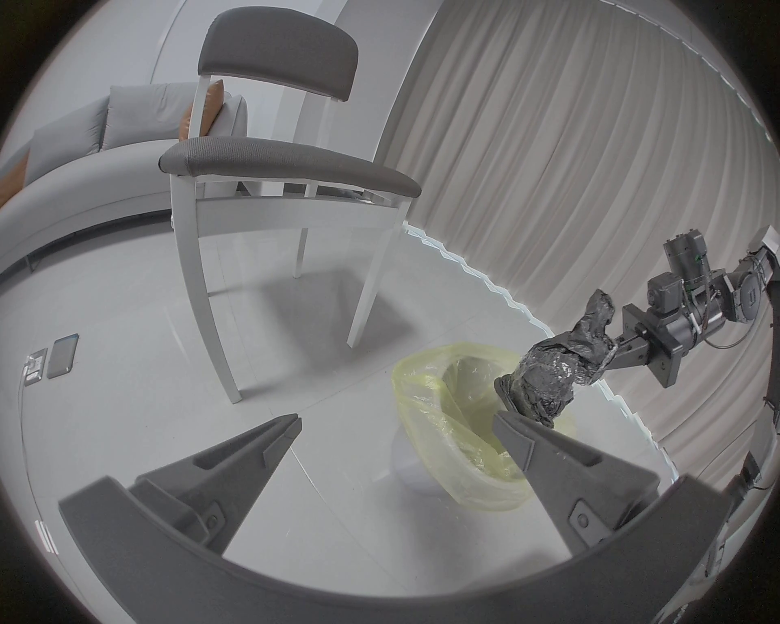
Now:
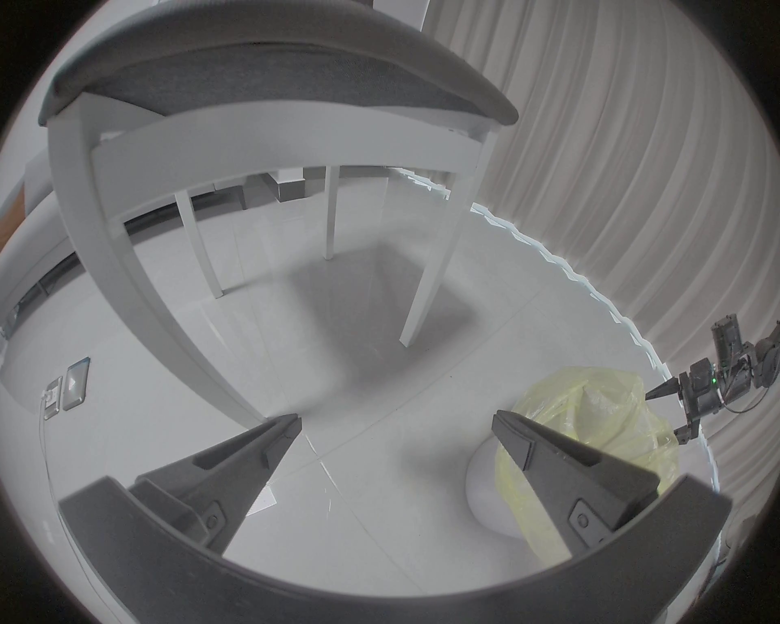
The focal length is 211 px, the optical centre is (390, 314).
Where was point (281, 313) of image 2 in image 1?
[255, 316]
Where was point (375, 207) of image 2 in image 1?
[341, 237]
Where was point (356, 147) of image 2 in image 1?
[318, 216]
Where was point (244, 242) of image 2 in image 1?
[225, 255]
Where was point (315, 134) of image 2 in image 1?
[299, 211]
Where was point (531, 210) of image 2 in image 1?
[479, 246]
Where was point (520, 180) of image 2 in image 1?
[471, 221]
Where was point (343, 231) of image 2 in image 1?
[311, 255]
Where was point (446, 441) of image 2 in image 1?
[378, 418]
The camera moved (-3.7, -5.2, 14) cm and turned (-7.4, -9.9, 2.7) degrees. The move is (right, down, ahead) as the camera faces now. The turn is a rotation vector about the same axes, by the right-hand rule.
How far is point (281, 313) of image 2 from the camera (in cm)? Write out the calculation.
Same point in image 1: (255, 316)
Lens distortion: too large to triangulate
Estimated depth: about 45.3 cm
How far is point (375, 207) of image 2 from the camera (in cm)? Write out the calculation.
Same point in image 1: (341, 237)
Lens distortion: small
Without the rotation = (341, 237) rotated by (7.4, 9.9, -2.7) degrees = (372, 209)
Disparity in x = 372 - 375 = -3 px, too small to triangulate
Estimated depth: about 98.6 cm
